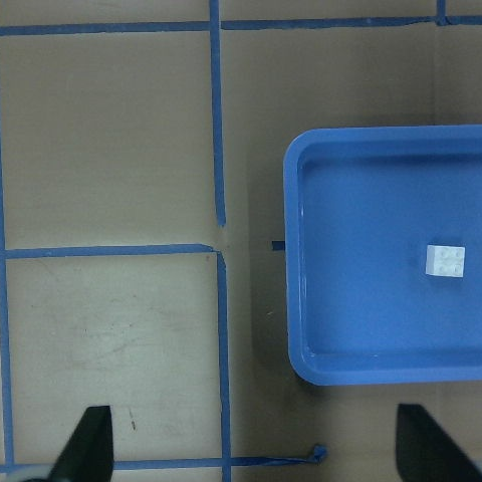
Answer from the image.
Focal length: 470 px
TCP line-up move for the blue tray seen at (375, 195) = 15 cm right; 7 cm up
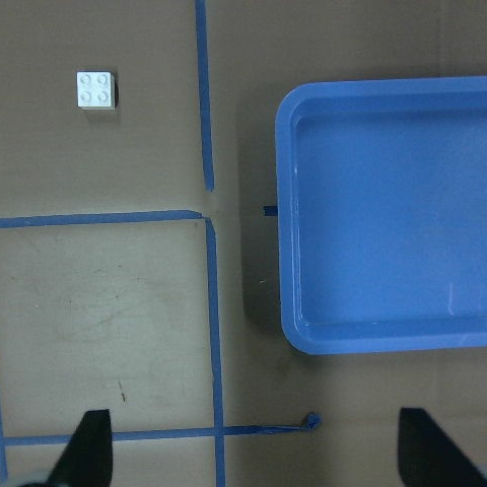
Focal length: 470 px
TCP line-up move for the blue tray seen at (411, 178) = 18 cm right; 9 cm up
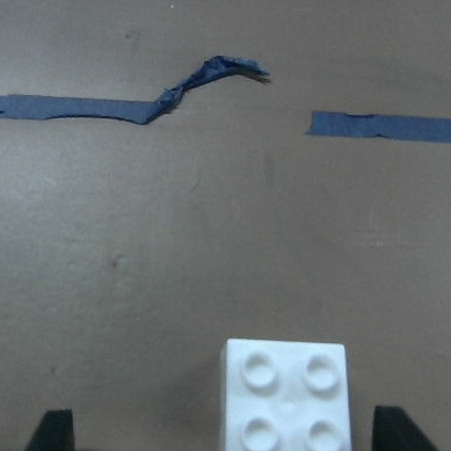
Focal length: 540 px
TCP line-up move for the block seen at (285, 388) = 2 cm right; 2 cm up
